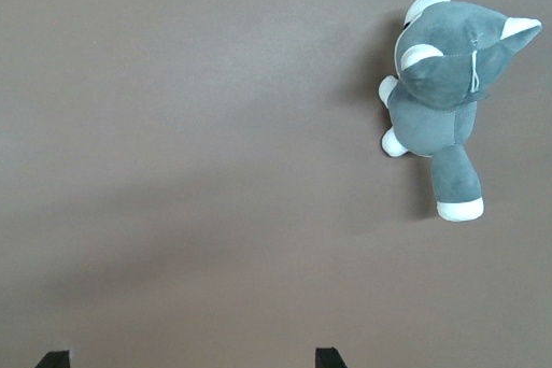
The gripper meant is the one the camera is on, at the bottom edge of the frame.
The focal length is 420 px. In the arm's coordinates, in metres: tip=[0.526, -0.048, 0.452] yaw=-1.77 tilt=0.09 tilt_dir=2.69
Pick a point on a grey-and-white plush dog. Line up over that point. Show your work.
Grey-and-white plush dog: at (443, 96)
Where the gripper would land: (216, 184)
Offset right in the picture ≈ 0.257 m
Offset up in the picture ≈ 0.114 m
Picture right, in the arm's axes = (cos(yaw), sin(yaw)) = (cos(-1.77), sin(-1.77)) = (-0.198, -0.980)
Picture up, in the arm's axes = (-sin(yaw), cos(yaw)) = (0.980, -0.198)
Move = offset right × picture right + offset up × picture up = 0.257 × (-0.198, -0.980) + 0.114 × (0.980, -0.198) = (0.061, -0.274) m
Target = tip + move = (0.526, -0.048) + (0.061, -0.274) = (0.587, -0.322) m
Length of the move = √(0.061² + (-0.274)²) = 0.281 m
Already lined up (within 0.02 m)? 0.281 ≥ 0.02, so no
